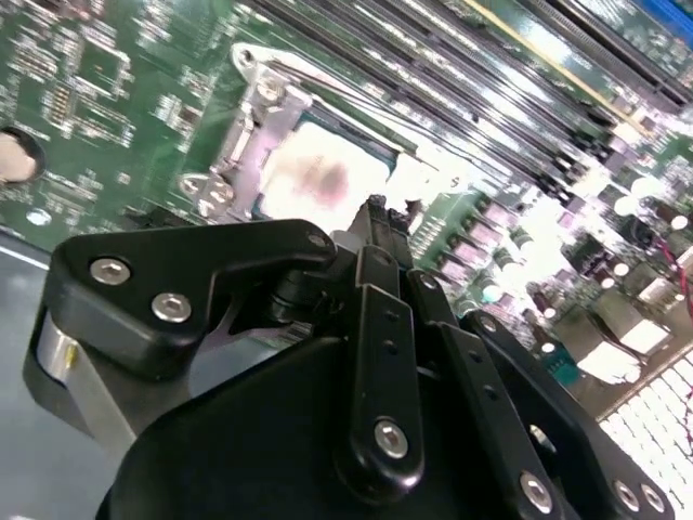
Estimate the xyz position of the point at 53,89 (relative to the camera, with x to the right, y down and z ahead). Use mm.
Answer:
(-109, -63, 159)

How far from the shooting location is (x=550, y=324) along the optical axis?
21.6 centimetres

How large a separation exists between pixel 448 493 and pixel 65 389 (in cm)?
6.9

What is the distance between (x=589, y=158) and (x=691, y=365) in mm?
98

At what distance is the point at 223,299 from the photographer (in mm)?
96

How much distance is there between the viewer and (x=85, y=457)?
268 mm

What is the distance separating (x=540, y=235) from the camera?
0.628ft

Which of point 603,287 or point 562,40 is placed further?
point 603,287

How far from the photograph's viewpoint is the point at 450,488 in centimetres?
6.8

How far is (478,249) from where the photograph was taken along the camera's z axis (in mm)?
188

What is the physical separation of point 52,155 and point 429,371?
17.0 cm

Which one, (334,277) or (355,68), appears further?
(355,68)

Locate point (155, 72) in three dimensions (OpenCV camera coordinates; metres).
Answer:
(-0.069, -0.068, 0.156)

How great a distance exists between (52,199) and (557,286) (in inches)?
9.06

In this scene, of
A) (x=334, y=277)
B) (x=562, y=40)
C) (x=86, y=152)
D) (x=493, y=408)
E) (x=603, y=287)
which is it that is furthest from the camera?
(x=603, y=287)

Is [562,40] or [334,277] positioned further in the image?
[562,40]

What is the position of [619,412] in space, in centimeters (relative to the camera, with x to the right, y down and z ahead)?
(12.5, 7.0, 19.3)

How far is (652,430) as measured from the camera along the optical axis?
17.8 cm

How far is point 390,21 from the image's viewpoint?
0.479 feet

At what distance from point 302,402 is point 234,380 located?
12 mm

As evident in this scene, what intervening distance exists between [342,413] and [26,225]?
0.614ft

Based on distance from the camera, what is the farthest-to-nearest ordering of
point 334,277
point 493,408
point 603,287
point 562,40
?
point 603,287 > point 562,40 > point 334,277 > point 493,408

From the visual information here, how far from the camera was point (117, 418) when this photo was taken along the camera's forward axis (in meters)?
0.064
